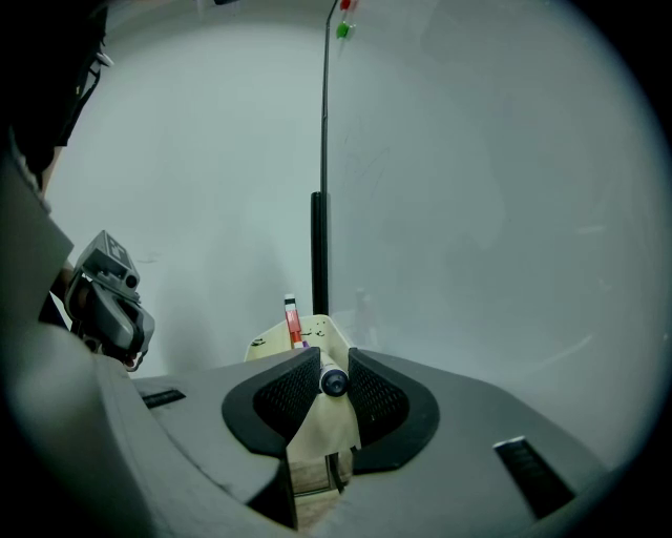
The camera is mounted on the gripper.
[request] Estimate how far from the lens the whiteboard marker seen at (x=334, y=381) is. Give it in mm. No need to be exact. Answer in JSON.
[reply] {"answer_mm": 97}
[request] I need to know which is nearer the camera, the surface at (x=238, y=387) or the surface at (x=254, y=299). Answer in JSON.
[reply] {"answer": "surface at (x=238, y=387)"}
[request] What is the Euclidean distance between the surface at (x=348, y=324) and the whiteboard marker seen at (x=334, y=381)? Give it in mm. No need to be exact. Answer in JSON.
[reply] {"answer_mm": 50}
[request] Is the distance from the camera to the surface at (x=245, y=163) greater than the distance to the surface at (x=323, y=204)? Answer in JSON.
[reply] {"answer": true}
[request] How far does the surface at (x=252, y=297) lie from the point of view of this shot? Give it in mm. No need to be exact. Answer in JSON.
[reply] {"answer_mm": 413}
